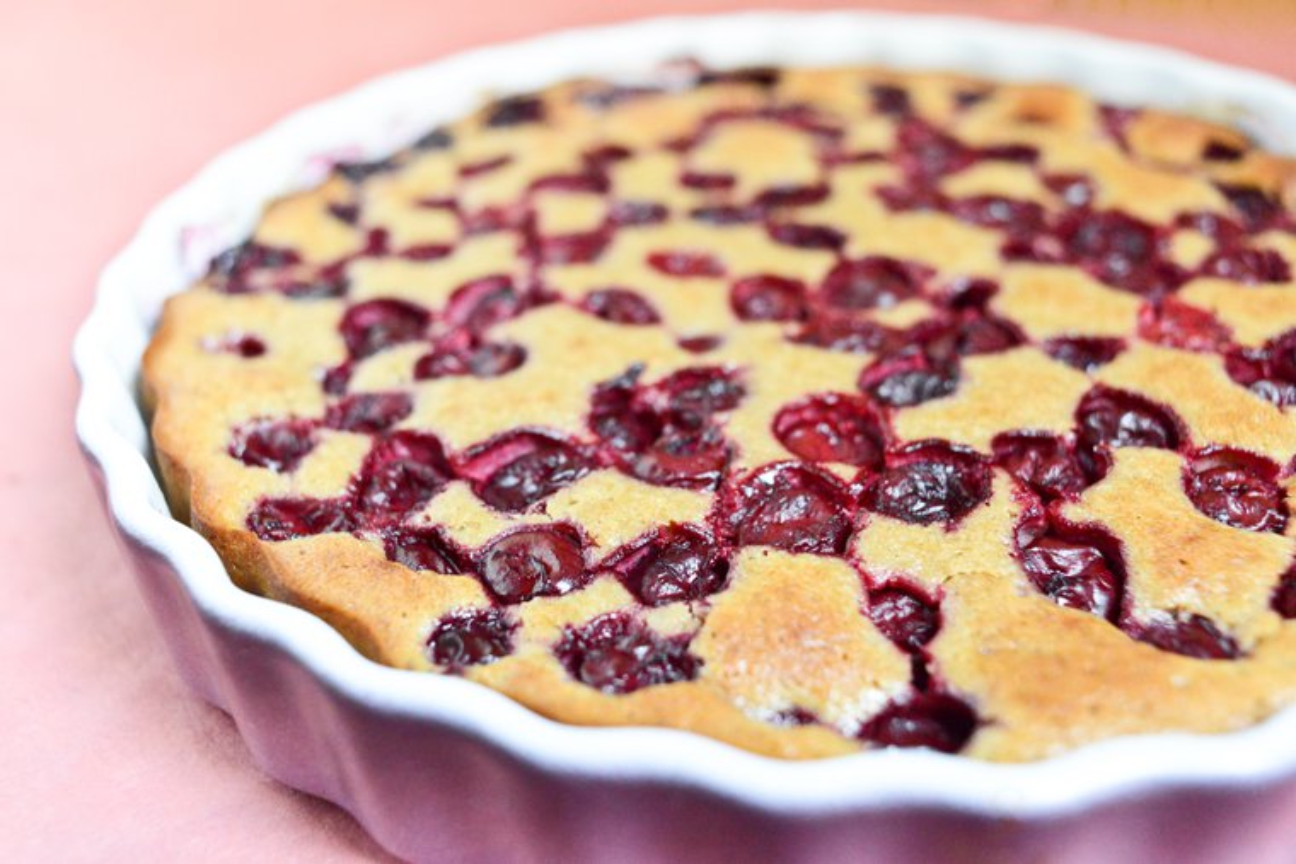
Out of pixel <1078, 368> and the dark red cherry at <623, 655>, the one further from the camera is pixel <1078, 368>.
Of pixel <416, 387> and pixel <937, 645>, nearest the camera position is pixel <937, 645>.
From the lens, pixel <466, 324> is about 40 cm away.
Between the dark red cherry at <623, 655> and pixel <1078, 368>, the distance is 11 cm.
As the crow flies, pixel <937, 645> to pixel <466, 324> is 13 cm.
